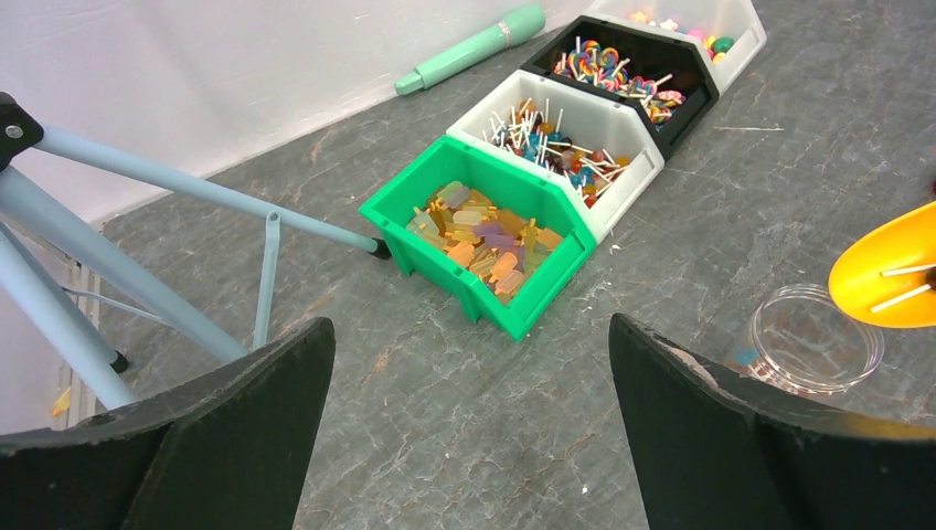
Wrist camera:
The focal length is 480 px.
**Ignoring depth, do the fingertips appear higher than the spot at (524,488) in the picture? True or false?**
True.

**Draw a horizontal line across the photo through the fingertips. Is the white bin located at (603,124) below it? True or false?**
False.

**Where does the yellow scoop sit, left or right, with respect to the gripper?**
Right, judging by the image.

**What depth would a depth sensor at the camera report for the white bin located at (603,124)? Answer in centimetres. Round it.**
Depth: 48 cm.

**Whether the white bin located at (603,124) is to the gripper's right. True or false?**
true

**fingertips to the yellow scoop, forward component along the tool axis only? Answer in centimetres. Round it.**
8 cm.

